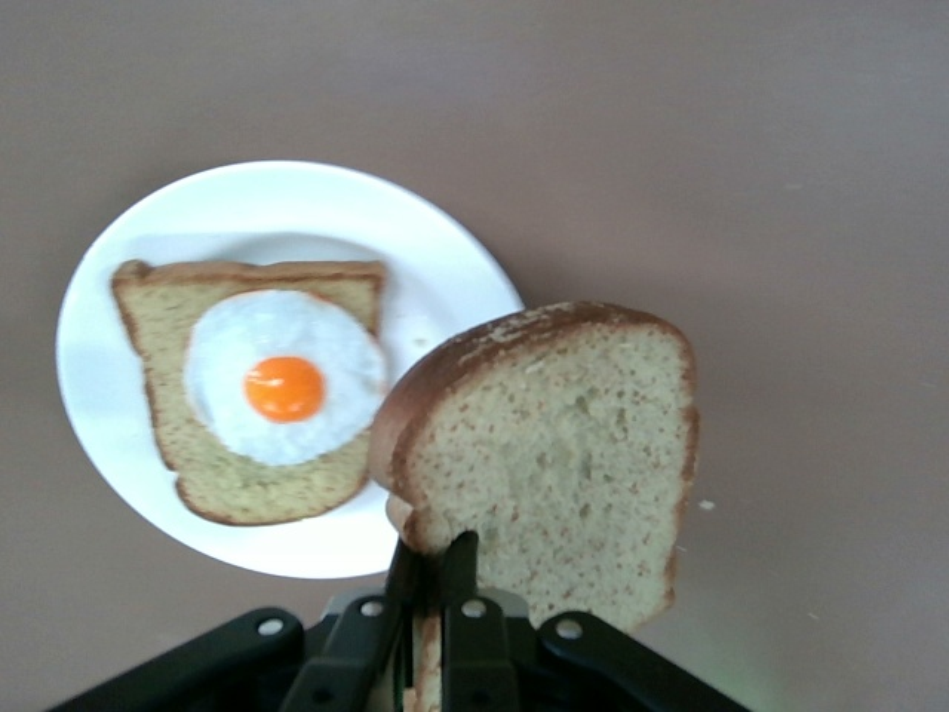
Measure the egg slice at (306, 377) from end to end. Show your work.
True size ≈ 8.9 cm
Endpoints: (184, 377), (384, 377)
Apparent size = 384 − 184 = 200 px
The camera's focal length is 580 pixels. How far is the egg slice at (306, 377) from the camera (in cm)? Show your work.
Depth = focal length × true size / apparent size = 580 × 8.9 / 200 = 25.8 cm
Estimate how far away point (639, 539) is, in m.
0.190
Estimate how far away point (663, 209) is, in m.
0.287
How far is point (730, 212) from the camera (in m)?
0.290
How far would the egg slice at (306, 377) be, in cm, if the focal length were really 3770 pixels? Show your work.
Depth = focal length × true size / apparent size = 3770 × 8.9 / 200 = 167.8 cm
